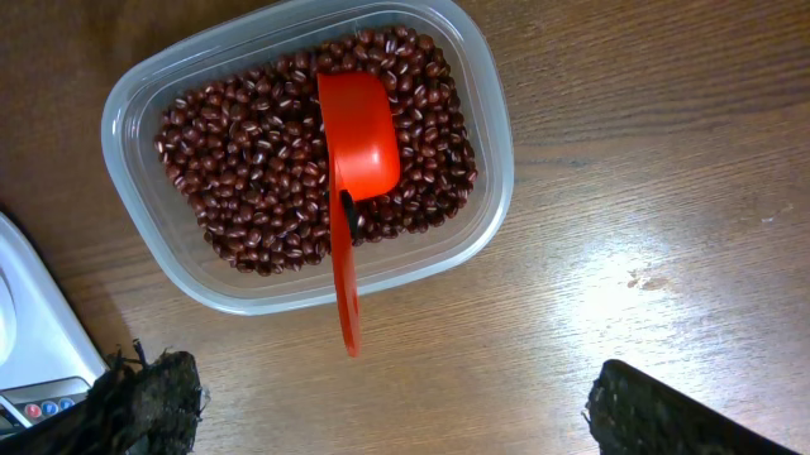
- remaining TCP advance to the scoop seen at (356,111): 0.099 m.
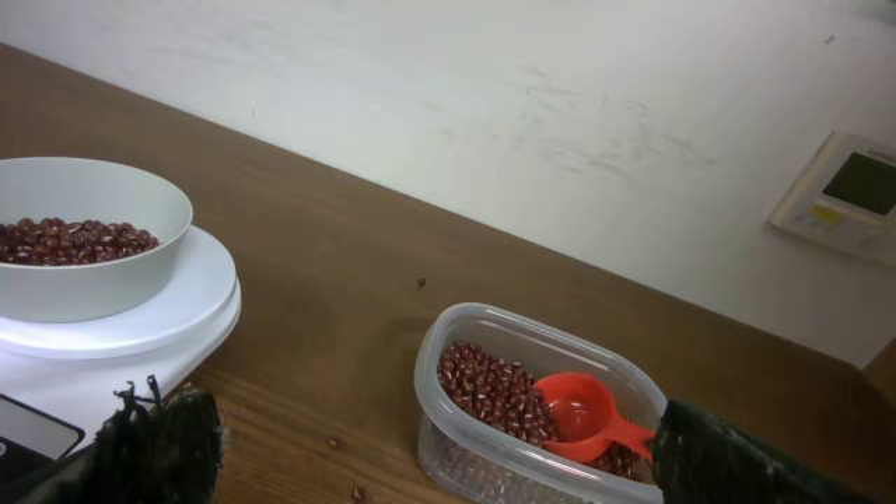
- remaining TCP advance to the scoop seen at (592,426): 0.142 m.
